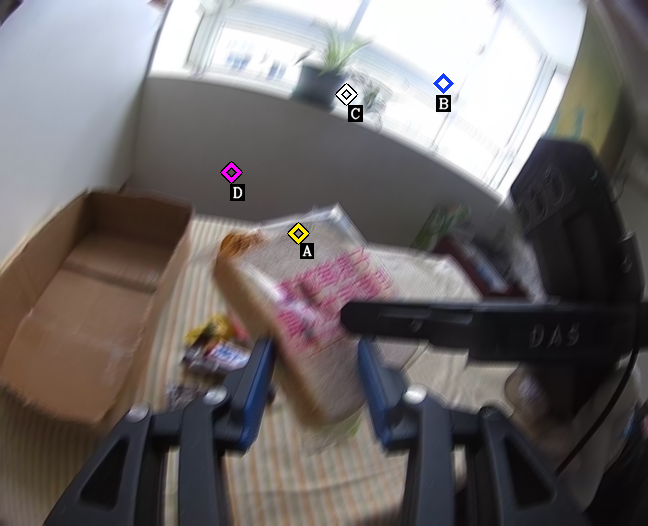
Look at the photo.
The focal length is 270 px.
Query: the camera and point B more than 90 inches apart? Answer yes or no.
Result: No
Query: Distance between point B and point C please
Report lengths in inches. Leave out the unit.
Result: 28.5
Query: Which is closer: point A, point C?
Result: point A
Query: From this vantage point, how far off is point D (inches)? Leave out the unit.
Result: 29.1
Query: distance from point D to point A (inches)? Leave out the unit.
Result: 27.2
